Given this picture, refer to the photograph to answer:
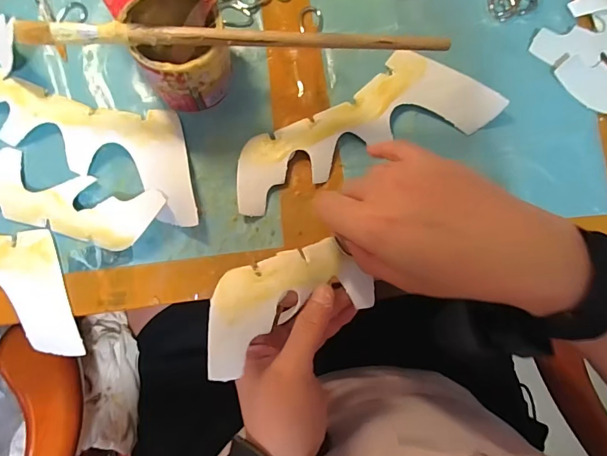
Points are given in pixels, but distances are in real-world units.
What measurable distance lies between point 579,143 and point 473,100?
10.3 cm

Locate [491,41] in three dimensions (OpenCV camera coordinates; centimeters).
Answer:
(16.2, -16.1, 35.4)

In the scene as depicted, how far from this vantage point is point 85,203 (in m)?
0.315

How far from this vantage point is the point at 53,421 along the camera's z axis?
1.228ft

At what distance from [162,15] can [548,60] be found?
0.318 meters

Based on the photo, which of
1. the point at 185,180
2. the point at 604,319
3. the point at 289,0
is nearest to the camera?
the point at 604,319

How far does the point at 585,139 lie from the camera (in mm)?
354

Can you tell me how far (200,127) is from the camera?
32.7 cm

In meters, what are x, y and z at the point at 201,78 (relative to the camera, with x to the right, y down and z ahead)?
(-0.069, -0.101, 0.279)

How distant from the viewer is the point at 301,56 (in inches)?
13.40

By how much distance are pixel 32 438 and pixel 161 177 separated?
269mm

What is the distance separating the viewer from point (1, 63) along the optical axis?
320mm

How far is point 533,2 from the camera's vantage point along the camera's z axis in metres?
0.358

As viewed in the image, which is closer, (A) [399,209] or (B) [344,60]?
(A) [399,209]

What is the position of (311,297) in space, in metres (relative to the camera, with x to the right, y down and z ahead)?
(0.005, 0.045, 0.265)

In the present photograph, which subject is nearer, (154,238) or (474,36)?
(154,238)

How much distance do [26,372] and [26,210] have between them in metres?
0.171

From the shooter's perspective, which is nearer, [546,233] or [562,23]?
[546,233]

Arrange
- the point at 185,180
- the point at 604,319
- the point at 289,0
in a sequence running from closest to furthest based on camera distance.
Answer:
the point at 604,319 < the point at 185,180 < the point at 289,0

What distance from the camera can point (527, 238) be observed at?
0.678 feet

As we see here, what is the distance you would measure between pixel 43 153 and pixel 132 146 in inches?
2.80

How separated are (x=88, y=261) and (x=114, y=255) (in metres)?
0.019

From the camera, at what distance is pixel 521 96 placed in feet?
1.150
